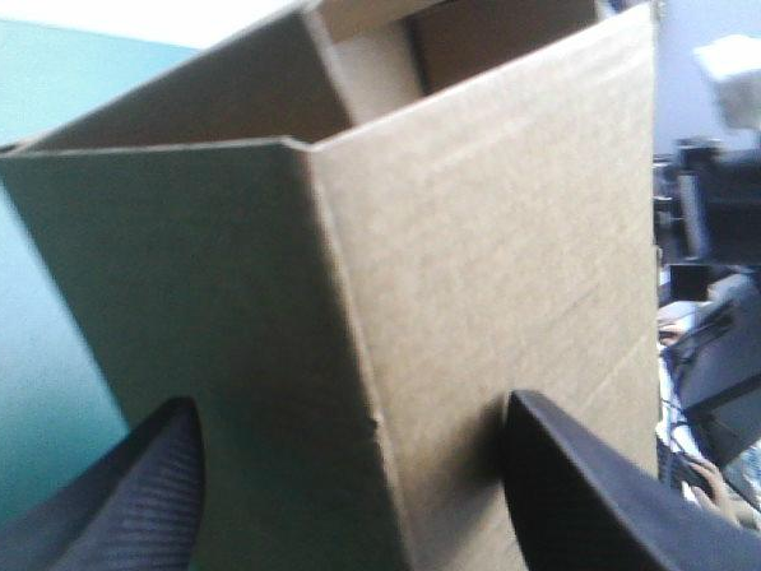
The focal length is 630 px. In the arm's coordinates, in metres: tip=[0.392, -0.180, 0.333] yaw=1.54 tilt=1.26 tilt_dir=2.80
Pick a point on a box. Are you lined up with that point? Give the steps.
Box: at (479, 228)
Where the gripper would land if lowered straight down: (356, 439)
Error right in the image: about -0.008 m (measured parallel to the ground, though from here the point appears right of the landing spot)
Error up in the image: about 0.020 m
Image right, in the arm's axes = (cos(yaw), sin(yaw)) = (cos(1.54), sin(1.54)) = (0.031, 1.000)
Image up, in the arm's axes = (-sin(yaw), cos(yaw)) = (-1.000, 0.031)
Move = error right * image right + error up * image up = -0.008 * (0.031, 1.000) + 0.020 * (-1.000, 0.031) = (-0.020, -0.007) m
Goal = tip + move = (0.392, -0.180) + (-0.020, -0.007) = (0.372, -0.187) m
Length of the move = sqrt((-0.020)^2 + (-0.007)^2) = 0.021 m
Lined up (within 0.02 m)? 0.021 >= 0.02, so no
